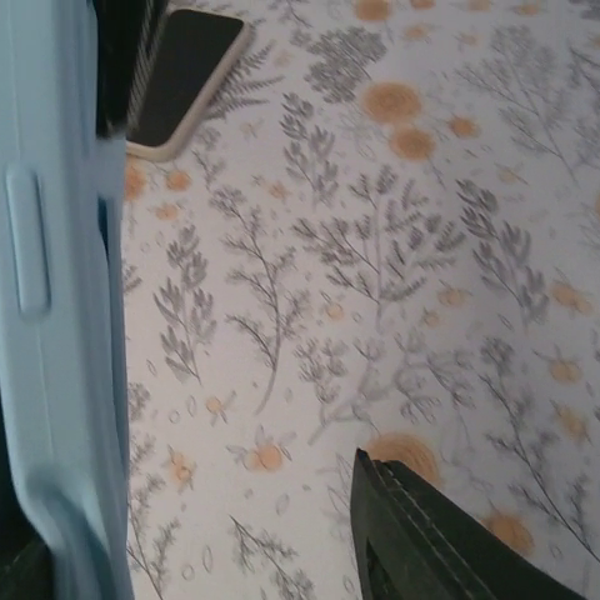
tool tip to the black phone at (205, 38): 41 centimetres
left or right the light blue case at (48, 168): left
